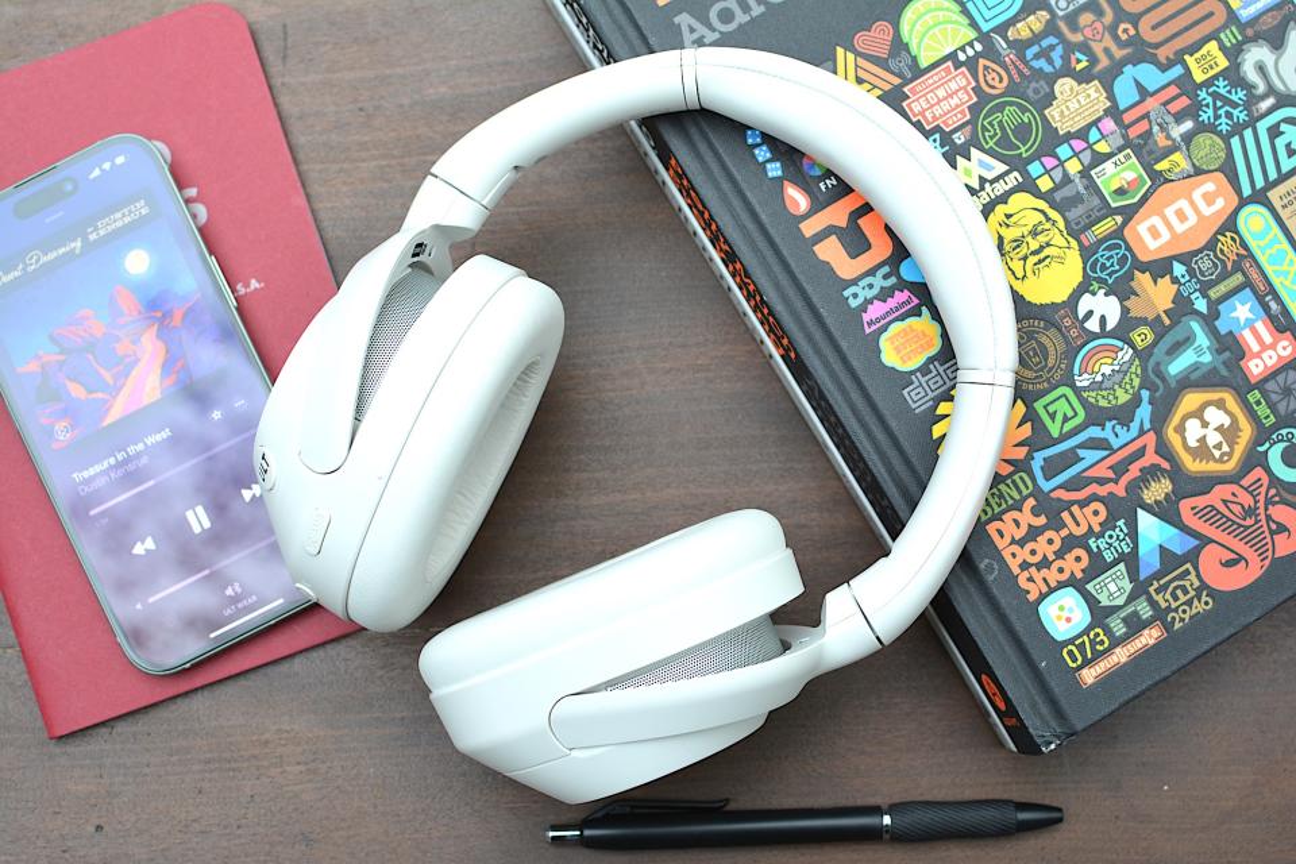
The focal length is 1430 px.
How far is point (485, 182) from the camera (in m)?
0.394
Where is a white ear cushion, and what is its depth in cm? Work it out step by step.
Pixel: (605, 635)
Opposite edges: (438, 713), (786, 548)
Size in pixels = sqrt((786 - 438)**2 + (713 - 548)**2) = 385 px
Physical size ~ 9.9 cm
Depth = focal length * physical size / size in pixels = 1430 * 9.9 / 385 = 36.8 cm
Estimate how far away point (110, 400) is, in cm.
44.9
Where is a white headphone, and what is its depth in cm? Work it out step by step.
Pixel: (477, 389)
Opposite edges: (369, 627), (930, 151)
Size in pixels = sqrt((930 - 369)**2 + (627 - 151)**2) = 736 px
Physical size ~ 19.0 cm
Depth = focal length * physical size / size in pixels = 1430 * 19.0 / 736 = 36.9 cm
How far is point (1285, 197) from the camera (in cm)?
40.1
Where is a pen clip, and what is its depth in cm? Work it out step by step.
Pixel: (656, 807)
Opposite edges: (585, 817), (728, 802)
Size in pixels = sqrt((728 - 585)**2 + (817 - 802)**2) = 144 px
Physical size ~ 4.4 cm
Depth = focal length * physical size / size in pixels = 1430 * 4.4 / 144 = 43.7 cm
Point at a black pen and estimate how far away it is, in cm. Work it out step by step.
Pixel: (797, 822)
Opposite edges: (546, 834), (1060, 818)
Size in pixels = sqrt((1060 - 546)**2 + (834 - 818)**2) = 514 px
Physical size ~ 15.6 cm
Depth = focal length * physical size / size in pixels = 1430 * 15.6 / 514 = 43.4 cm
